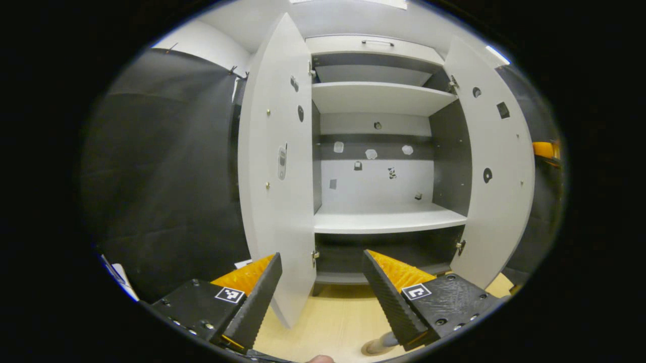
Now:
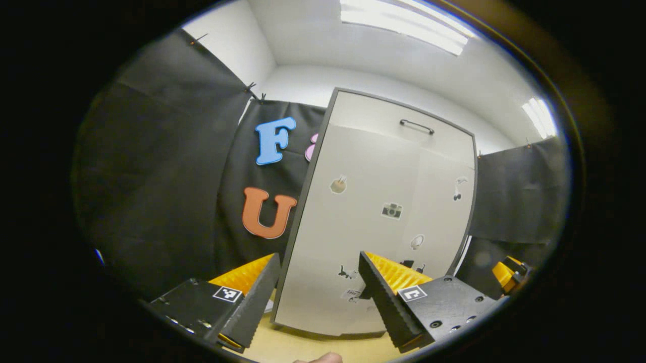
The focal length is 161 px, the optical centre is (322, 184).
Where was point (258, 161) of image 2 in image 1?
hidden
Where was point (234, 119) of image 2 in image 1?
[227, 98]
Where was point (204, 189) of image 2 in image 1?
[216, 162]
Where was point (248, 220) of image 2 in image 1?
hidden
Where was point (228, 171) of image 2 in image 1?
[234, 142]
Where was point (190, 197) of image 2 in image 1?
[203, 171]
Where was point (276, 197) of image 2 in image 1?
hidden
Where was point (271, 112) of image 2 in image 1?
hidden
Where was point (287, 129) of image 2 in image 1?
hidden
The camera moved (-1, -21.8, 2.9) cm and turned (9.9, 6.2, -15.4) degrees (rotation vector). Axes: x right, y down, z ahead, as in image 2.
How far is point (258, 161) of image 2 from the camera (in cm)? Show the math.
Match in image 1: hidden, so can't triangulate
Depth by eye ≈ 90.2 cm
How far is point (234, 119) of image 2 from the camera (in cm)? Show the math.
Match in image 1: (227, 98)
Lens distortion: too large to triangulate
Depth by eye ≈ 81.8 cm
